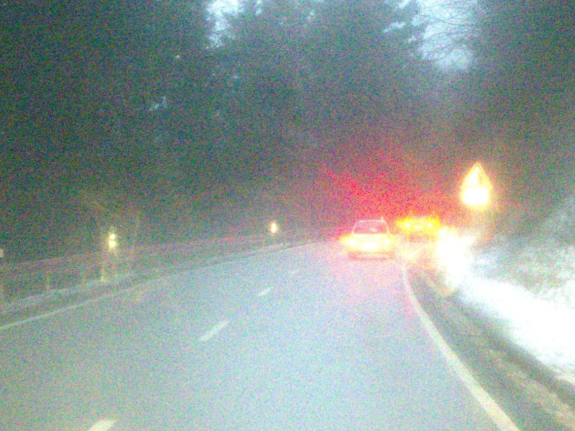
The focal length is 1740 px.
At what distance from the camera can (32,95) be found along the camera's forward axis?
44.9 m

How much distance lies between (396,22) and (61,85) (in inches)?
371

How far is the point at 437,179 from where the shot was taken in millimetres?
45473

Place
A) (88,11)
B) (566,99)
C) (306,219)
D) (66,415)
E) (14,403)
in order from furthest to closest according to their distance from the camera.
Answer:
(306,219)
(88,11)
(566,99)
(14,403)
(66,415)

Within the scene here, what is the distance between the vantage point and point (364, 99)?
4541 centimetres

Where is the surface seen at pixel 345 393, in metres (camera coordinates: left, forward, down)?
(-0.50, 14.94, 1.52)

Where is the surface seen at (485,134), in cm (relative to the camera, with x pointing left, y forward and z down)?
(-517, 4539, -212)

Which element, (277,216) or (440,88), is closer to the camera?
(440,88)

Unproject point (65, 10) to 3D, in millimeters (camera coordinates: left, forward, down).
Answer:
(6120, 48123, -5603)

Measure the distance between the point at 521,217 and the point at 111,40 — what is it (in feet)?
40.9

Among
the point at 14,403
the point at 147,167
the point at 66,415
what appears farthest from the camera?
the point at 147,167

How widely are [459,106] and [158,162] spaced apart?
19713 millimetres

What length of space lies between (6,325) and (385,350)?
922 inches

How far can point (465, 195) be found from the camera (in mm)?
45402

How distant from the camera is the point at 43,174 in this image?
44843mm

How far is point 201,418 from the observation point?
1267cm

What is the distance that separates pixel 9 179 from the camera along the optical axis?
145 feet

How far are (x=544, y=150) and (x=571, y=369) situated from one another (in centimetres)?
2965

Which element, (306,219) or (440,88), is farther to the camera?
(306,219)

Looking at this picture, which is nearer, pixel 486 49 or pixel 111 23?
pixel 486 49

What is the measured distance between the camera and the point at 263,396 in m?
14.2

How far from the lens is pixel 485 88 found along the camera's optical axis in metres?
45.2

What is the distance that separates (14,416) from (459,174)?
3322 cm
